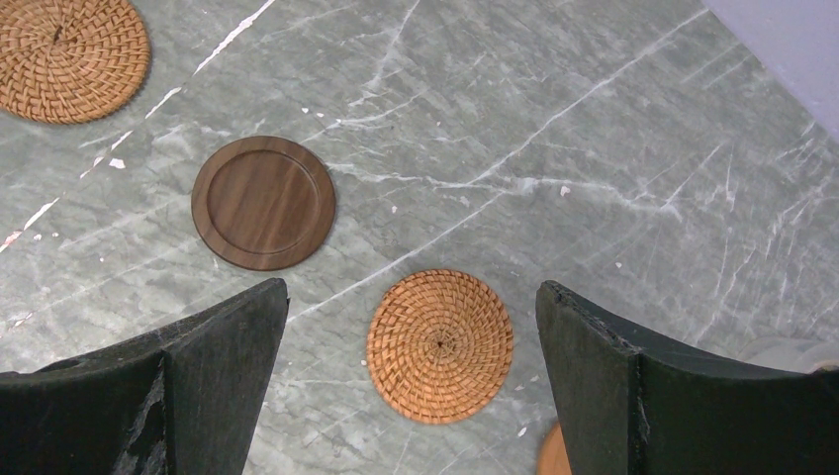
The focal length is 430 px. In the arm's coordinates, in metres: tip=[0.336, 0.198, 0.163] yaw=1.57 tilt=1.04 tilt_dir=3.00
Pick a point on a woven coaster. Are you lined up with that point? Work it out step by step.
Woven coaster: at (441, 331)
Going straight down, the gripper lands at: (367, 295)
Error right in the image ≈ 0.052 m
Error up in the image ≈ -0.025 m
Image right, in the arm's axes = (cos(yaw), sin(yaw)) = (cos(1.57), sin(1.57)) = (0.001, 1.000)
Image up, in the arm's axes = (-sin(yaw), cos(yaw)) = (-1.000, 0.001)
Move = error right × image right + error up × image up = 0.052 × (0.001, 1.000) + (-0.025) × (-1.000, 0.001) = (0.025, 0.052) m
Target = tip + move = (0.336, 0.198) + (0.025, 0.052) = (0.361, 0.250) m
Length of the move = √(0.025² + 0.052²) = 0.058 m
Lined up (within 0.02 m)? 0.058 ≥ 0.02, so no
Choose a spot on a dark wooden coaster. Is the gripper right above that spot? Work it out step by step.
Dark wooden coaster: at (263, 192)
Going straight down, the gripper lands at: (367, 295)
Error right in the image ≈ -0.071 m
Error up in the image ≈ 0.066 m
Image right, in the arm's axes = (cos(yaw), sin(yaw)) = (cos(1.57), sin(1.57)) = (0.001, 1.000)
Image up, in the arm's axes = (-sin(yaw), cos(yaw)) = (-1.000, 0.001)
Move = error right × image right + error up × image up = -0.071 × (0.001, 1.000) + 0.066 × (-1.000, 0.001) = (-0.066, -0.071) m
Target = tip + move = (0.336, 0.198) + (-0.066, -0.071) = (0.270, 0.127) m
Length of the move = √((-0.066)² + (-0.071)²) = 0.097 m
Lined up (within 0.02 m)? 0.097 ≥ 0.02, so no
